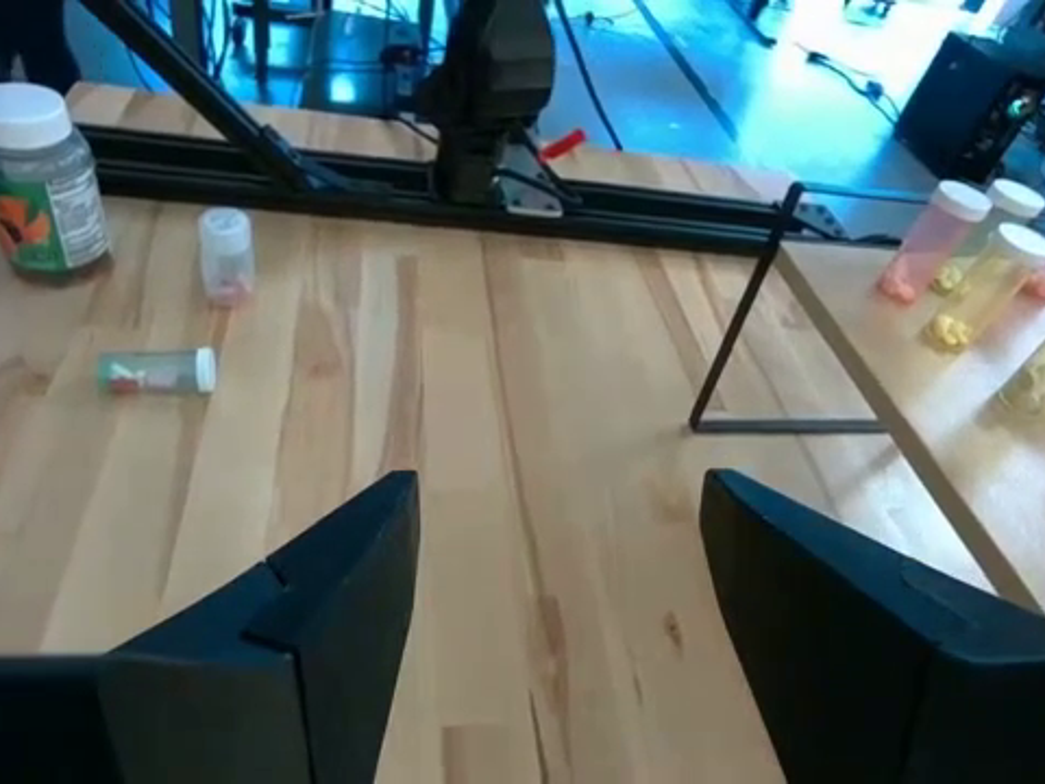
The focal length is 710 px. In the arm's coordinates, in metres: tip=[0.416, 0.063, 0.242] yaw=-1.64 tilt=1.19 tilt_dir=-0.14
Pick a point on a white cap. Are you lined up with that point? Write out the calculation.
White cap: pixel (20, 118)
Going straight down, the gripper lands: below the image
Gap right in the image ≈ -0.275 m
Gap up in the image ≈ 0.328 m
Image right, in the arm's axes = (cos(yaw), sin(yaw)) = (cos(-1.64), sin(-1.64)) = (-0.069, -0.998)
Image up, in the arm's axes = (-sin(yaw), cos(yaw)) = (0.998, -0.069)
Move = gap right * image right + gap up * image up = -0.275 * (-0.069, -0.998) + 0.328 * (0.998, -0.069) = (0.346, 0.252) m
New position = tip + move = (0.416, 0.063) + (0.346, 0.252) = (0.762, 0.315) m
Distance to move = sqrt(0.346^2 + 0.252^2) = 0.428 m
Lined up (within 0.02 m)? 0.428 >= 0.02, so no
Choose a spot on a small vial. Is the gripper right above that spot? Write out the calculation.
Small vial: pixel (136, 371)
Going straight down, the gripper lands: below the image
Gap right in the image ≈ -0.198 m
Gap up in the image ≈ 0.242 m
Image right, in the arm's axes = (cos(yaw), sin(yaw)) = (cos(-1.64), sin(-1.64)) = (-0.069, -0.998)
Image up, in the arm's axes = (-sin(yaw), cos(yaw)) = (0.998, -0.069)
Move = gap right * image right + gap up * image up = -0.198 * (-0.069, -0.998) + 0.242 * (0.998, -0.069) = (0.255, 0.181) m
New position = tip + move = (0.416, 0.063) + (0.255, 0.181) = (0.671, 0.244) m
Distance to move = sqrt(0.255^2 + 0.181^2) = 0.313 m
Lined up (within 0.02 m)? 0.313 >= 0.02, so no
